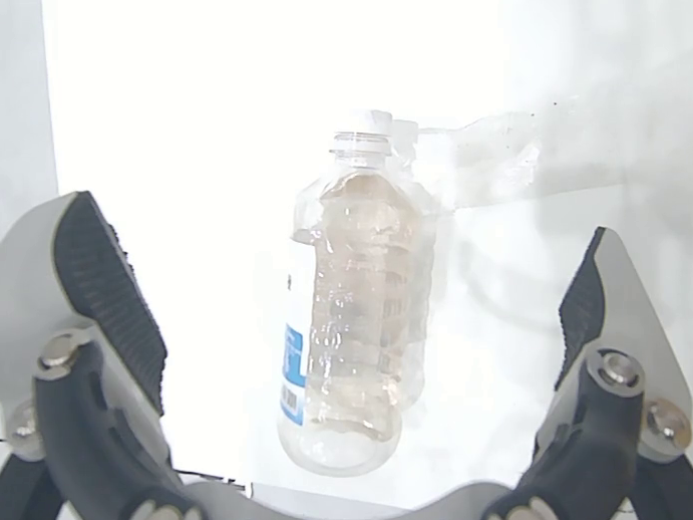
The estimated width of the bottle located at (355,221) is 0.064 m.
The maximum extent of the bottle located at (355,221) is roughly 0.193 m.
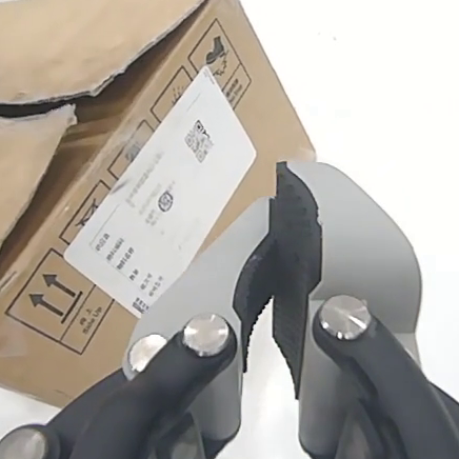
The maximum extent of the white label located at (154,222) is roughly 0.125 m.
